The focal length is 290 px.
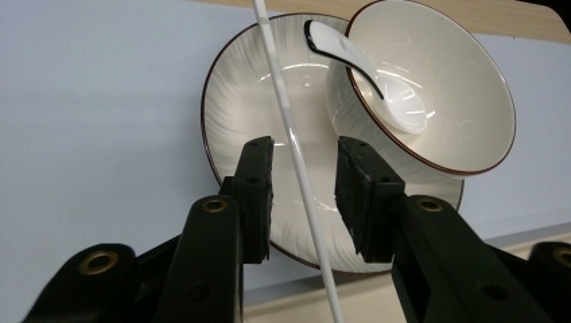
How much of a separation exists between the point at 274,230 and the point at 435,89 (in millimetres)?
150

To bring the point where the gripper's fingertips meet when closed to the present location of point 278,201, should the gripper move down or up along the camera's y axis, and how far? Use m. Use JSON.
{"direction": "down", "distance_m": 0.022}

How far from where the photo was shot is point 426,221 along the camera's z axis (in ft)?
0.221

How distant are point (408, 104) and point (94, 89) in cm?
20.6

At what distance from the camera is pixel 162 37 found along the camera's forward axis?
20.6 centimetres

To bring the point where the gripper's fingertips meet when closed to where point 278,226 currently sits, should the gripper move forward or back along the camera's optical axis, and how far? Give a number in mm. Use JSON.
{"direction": "forward", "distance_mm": 57}

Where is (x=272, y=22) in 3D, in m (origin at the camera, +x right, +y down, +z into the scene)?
(-0.009, -0.097, 0.201)

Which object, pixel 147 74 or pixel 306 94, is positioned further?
pixel 306 94

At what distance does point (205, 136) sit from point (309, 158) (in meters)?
0.074

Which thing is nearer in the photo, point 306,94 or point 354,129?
point 354,129

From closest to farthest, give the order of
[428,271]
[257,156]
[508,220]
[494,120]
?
[428,271], [257,156], [494,120], [508,220]

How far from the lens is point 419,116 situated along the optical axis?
0.681ft

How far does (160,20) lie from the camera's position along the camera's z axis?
0.210 m

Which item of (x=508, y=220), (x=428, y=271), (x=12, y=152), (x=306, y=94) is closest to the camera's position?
(x=428, y=271)

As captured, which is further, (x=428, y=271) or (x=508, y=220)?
(x=508, y=220)

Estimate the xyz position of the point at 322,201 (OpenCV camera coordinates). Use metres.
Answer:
(0.024, 0.026, 0.191)

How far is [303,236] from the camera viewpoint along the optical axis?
0.172m

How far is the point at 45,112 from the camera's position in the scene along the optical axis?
0.163 m

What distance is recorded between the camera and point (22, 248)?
13.9 centimetres

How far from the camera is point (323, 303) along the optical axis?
17.0 cm

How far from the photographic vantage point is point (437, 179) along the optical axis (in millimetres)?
157

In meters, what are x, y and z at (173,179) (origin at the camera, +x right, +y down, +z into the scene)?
(-0.066, 0.011, 0.172)

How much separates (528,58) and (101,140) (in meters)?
0.440

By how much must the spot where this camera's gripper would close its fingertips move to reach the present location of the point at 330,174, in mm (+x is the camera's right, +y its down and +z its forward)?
(21, 7, 88)

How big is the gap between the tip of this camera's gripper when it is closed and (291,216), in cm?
7.5

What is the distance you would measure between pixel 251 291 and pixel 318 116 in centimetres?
12.4

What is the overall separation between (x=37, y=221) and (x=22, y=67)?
0.300 feet
